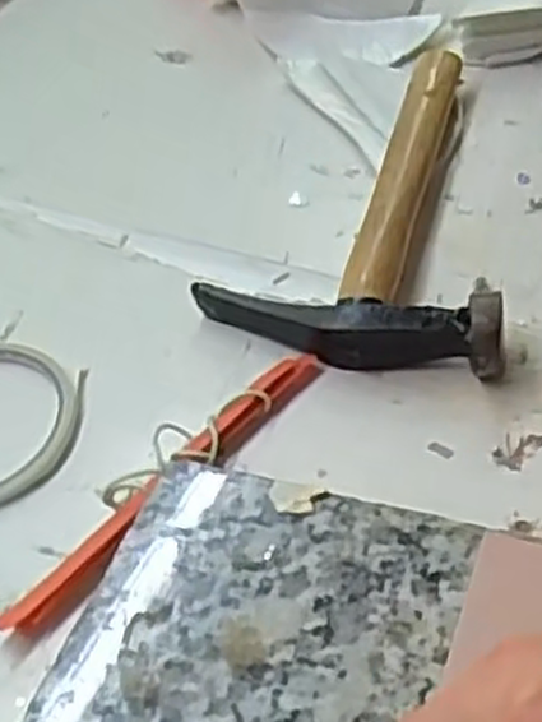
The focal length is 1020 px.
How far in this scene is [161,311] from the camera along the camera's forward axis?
47.9cm

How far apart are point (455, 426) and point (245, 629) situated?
5.06 inches

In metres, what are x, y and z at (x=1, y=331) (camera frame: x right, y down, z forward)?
(-0.120, -0.013, 0.483)

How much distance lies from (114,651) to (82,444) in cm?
11.5

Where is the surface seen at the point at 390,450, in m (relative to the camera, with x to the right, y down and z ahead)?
(0.048, 0.036, 0.403)

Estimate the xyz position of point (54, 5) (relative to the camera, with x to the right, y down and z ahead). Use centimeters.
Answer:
(-14.3, -23.8, 71.1)

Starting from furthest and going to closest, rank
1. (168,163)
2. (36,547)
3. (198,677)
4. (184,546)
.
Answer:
(168,163), (36,547), (184,546), (198,677)

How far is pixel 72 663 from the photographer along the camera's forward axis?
332 mm

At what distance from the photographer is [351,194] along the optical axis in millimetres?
531

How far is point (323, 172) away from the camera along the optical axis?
54.8 centimetres

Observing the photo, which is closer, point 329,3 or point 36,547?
point 36,547

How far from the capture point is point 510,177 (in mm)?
527

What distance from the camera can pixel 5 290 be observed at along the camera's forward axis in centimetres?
49.9

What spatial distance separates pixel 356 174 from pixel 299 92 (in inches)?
3.37

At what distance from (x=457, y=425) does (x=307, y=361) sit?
0.231ft

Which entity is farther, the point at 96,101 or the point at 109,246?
the point at 96,101

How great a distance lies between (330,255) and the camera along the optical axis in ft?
1.631

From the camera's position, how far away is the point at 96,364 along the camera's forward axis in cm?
46.0

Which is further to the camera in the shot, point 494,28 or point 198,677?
point 494,28

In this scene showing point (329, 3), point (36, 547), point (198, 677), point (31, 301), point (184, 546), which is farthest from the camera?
point (329, 3)

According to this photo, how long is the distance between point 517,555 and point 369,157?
27.5 centimetres

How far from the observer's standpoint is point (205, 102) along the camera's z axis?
613mm

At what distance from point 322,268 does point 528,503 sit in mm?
166
